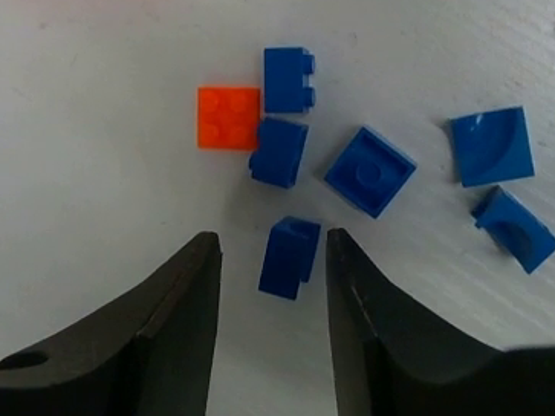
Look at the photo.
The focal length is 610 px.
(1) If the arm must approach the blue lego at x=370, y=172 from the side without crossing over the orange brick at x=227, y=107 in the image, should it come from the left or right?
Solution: right
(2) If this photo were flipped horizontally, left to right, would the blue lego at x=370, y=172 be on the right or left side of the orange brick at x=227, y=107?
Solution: left
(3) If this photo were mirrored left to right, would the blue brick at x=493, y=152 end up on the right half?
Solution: no
